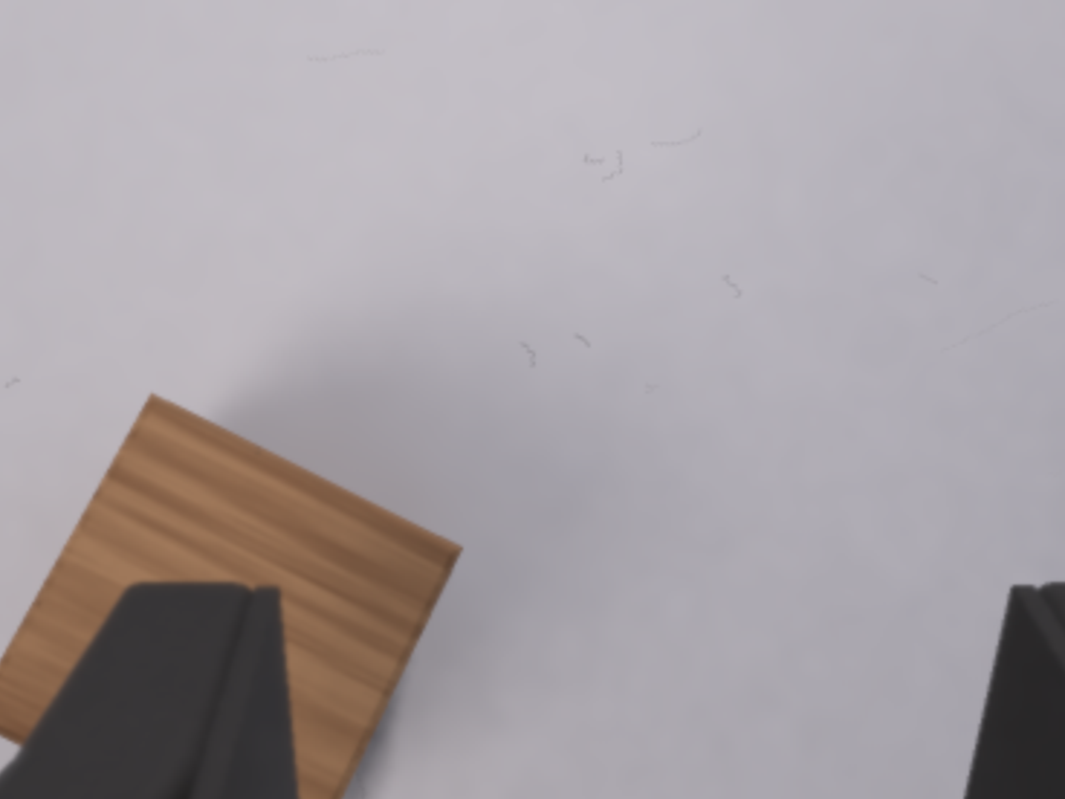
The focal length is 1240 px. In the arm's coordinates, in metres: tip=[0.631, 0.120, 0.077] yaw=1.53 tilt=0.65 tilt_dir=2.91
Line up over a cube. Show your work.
Cube: at (247, 534)
Going straight down, the gripper lands at: (512, 663)
Gap right in the image ≈ -0.030 m
Gap up in the image ≈ 0.013 m
Image right, in the arm's axes = (cos(yaw), sin(yaw)) = (cos(1.53), sin(1.53)) = (0.041, 0.999)
Image up, in the arm's axes = (-sin(yaw), cos(yaw)) = (-0.999, 0.041)
Move = gap right × image right + gap up × image up = -0.030 × (0.041, 0.999) + 0.013 × (-0.999, 0.041) = (-0.014, -0.029) m
New position = tip + move = (0.631, 0.120) + (-0.014, -0.029) = (0.617, 0.091) m
Distance to move = √((-0.014)² + (-0.029)²) = 0.032 m
Lined up before the move (within 0.02 m)? 0.032 ≥ 0.02, so no
